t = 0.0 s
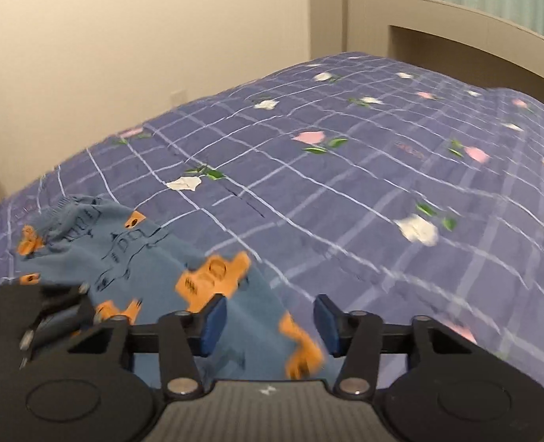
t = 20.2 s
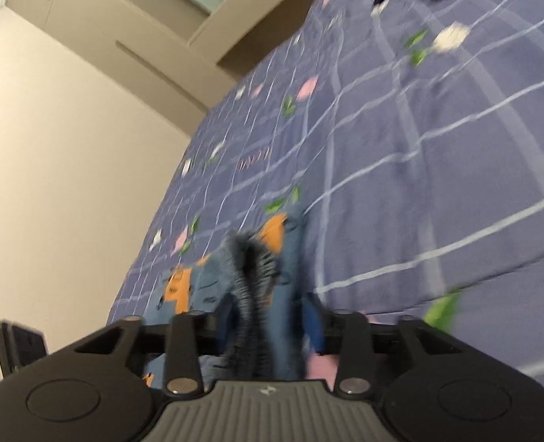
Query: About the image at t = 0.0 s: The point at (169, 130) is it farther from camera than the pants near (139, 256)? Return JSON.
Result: {"result": true}
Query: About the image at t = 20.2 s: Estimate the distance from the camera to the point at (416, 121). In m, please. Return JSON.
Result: {"result_m": 0.165}
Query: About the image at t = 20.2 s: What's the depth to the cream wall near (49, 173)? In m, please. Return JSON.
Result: {"result_m": 1.137}
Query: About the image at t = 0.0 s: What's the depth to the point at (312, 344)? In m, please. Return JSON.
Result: {"result_m": 0.197}
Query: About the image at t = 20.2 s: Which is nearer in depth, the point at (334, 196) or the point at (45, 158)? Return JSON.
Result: {"result": "point at (334, 196)"}
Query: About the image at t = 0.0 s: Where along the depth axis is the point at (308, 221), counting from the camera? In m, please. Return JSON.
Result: {"result_m": 0.308}
